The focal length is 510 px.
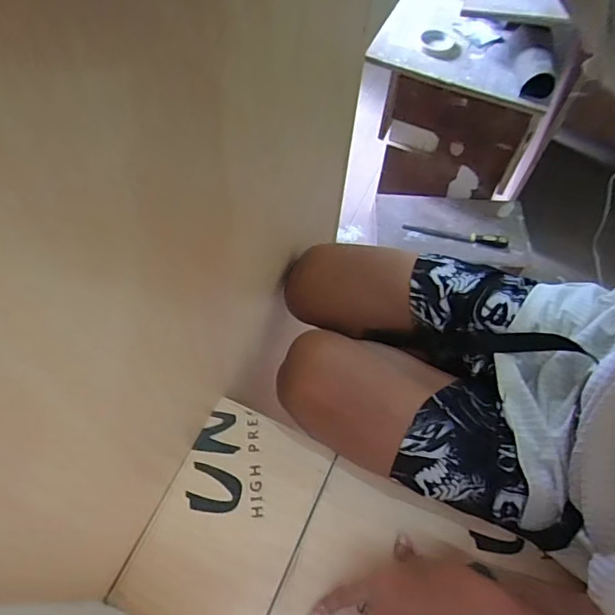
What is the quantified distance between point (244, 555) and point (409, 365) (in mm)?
265

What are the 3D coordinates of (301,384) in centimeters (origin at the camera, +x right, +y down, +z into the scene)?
(-0.6, 8.1, 53.3)

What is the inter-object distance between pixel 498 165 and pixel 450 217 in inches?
7.28

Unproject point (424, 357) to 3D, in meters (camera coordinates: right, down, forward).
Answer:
(0.137, 0.059, 0.587)

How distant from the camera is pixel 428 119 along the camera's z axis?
1.350 meters

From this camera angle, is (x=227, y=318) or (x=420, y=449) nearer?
(x=420, y=449)

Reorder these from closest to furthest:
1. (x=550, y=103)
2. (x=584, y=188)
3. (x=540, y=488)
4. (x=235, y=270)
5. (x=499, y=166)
(x=540, y=488), (x=235, y=270), (x=550, y=103), (x=499, y=166), (x=584, y=188)

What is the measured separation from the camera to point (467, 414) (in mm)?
523

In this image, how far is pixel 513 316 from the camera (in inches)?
22.04

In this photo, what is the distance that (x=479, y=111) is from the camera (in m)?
1.311

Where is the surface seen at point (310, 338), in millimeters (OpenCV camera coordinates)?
(4, 36, 584)

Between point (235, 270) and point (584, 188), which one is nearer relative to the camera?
point (235, 270)

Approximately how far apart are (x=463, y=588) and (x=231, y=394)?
0.332m

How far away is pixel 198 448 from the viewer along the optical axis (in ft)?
1.851

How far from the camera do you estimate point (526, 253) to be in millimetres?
1409

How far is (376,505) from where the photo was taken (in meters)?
0.538

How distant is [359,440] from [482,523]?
0.512ft

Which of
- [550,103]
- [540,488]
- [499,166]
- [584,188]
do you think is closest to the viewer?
[540,488]

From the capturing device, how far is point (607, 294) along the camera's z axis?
0.592m

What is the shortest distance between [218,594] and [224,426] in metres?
0.166

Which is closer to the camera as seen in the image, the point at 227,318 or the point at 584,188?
the point at 227,318

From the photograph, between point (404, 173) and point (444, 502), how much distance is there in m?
1.214

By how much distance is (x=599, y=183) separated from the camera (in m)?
1.836
